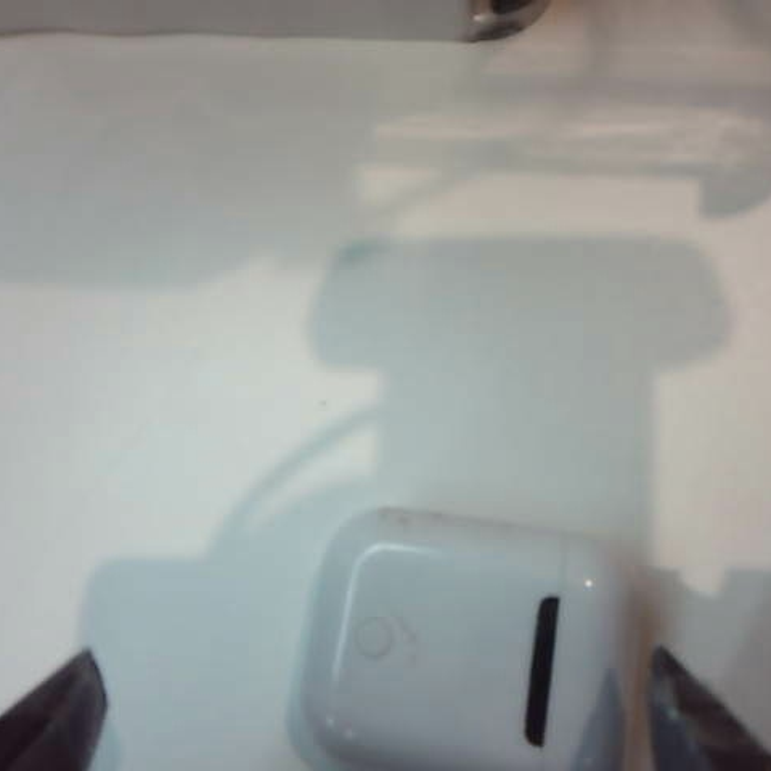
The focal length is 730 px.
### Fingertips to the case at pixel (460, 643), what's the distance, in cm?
2 cm.

